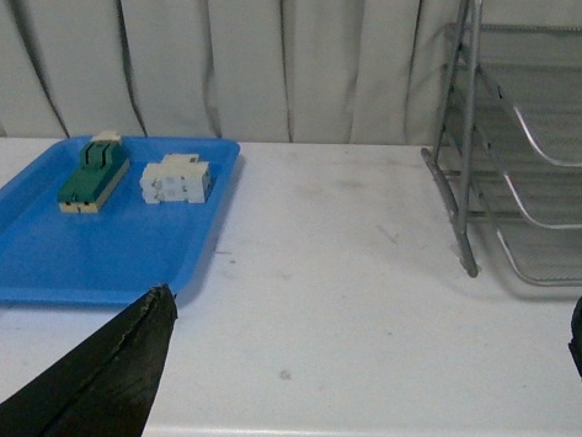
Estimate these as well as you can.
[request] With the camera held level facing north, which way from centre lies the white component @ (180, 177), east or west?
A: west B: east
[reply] A
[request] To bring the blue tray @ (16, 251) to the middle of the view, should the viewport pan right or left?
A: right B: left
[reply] B
